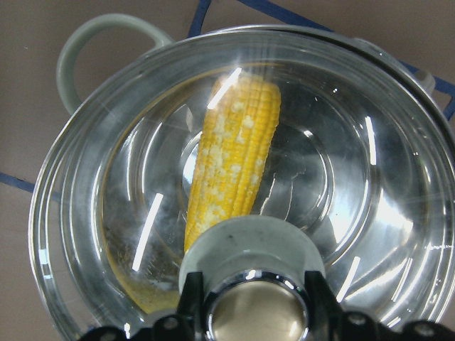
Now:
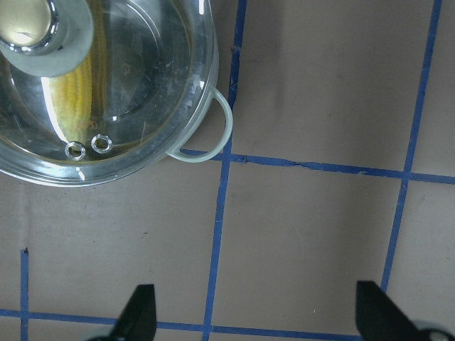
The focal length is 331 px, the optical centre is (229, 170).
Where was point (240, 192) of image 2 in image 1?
hidden
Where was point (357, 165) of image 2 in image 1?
out of view
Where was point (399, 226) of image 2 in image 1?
out of view
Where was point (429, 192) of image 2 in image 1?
out of view
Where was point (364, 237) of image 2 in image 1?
out of view
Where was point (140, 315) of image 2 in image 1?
on the gripper
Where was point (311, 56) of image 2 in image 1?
out of view
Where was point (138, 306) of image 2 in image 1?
on the gripper
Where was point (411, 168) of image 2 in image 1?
out of view
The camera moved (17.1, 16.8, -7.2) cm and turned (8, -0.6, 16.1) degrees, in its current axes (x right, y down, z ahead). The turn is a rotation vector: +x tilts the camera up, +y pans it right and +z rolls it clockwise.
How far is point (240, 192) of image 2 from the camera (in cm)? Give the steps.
Match in image 1: hidden, so can't triangulate
Depth by eye ≈ 42.9 cm
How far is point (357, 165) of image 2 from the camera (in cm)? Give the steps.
Match in image 1: out of view, so can't triangulate
Depth by eye ≈ 42.9 cm
